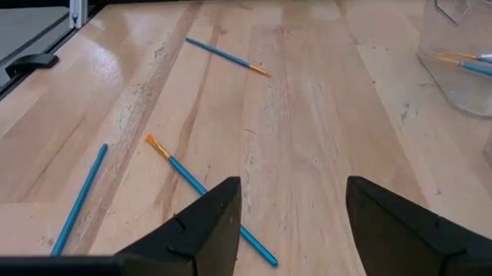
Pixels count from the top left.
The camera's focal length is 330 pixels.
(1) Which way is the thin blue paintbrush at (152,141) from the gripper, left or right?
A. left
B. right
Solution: A
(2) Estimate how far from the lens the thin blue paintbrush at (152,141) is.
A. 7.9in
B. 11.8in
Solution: B
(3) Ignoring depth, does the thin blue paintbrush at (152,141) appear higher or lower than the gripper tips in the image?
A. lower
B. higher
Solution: B
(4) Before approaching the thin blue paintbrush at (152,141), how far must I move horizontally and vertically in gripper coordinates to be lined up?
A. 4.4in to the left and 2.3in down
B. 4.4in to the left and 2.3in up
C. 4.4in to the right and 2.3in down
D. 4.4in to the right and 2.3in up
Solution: A
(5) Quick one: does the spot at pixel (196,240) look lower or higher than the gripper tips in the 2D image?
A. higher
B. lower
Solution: B
